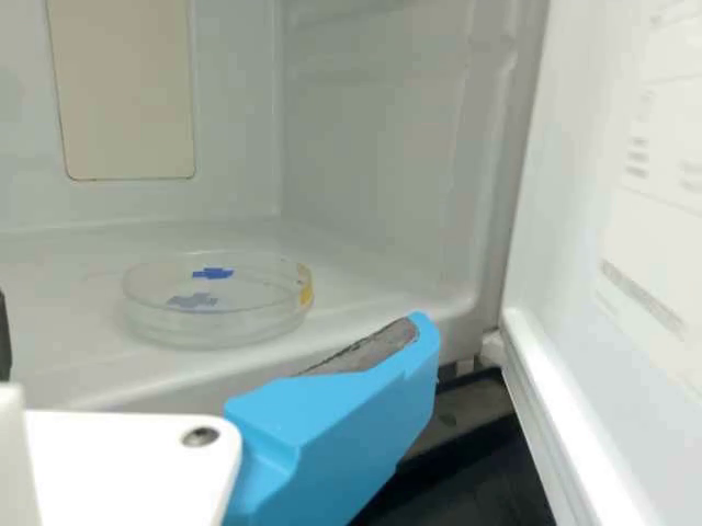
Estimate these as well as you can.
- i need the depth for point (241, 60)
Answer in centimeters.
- 45.0 cm
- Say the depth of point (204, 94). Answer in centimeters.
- 44.1 cm
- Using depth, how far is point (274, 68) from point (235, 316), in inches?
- 12.9 in
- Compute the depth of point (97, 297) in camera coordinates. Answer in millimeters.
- 273 mm
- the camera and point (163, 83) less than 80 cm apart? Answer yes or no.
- yes
